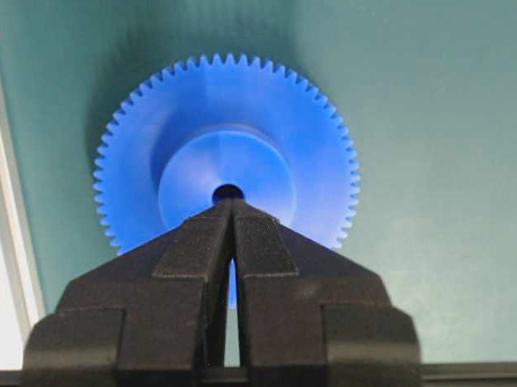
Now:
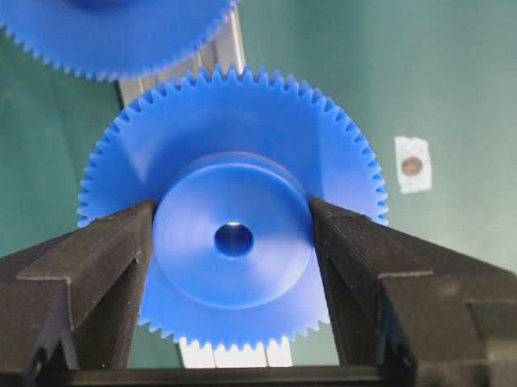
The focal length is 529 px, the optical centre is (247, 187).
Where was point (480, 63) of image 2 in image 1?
[309, 49]
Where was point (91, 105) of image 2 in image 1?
out of view
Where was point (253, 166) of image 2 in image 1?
moved
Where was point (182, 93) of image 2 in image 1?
moved
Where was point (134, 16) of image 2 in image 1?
out of view
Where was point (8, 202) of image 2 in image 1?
out of view
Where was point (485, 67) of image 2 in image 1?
[314, 55]
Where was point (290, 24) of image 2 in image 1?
out of view
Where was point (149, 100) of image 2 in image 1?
moved
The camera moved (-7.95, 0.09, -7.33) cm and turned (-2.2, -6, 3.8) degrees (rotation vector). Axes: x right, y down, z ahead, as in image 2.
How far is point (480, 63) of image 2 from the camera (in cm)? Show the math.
In image 1: (309, 49)
Lens distortion: small
Without the rotation = (309, 49) rotated by (2.2, 6, -3.8) degrees = (357, 19)
Disparity in x = 357 - 480 = -123 px
Pixels from centre = 357 - 247 = 110 px
Depth = (focal length * move right - pixels from centre * move ahead) / disparity = (529 * (-7.95) - 110 * (-7.33)) / (-123) = (-4205.55 - (-806.3)) / (-123) = -3399.25 / (-123) = 27.6 cm
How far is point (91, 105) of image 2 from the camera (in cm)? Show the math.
In image 1: out of view, so can't triangulate
Depth: about 28.6 cm
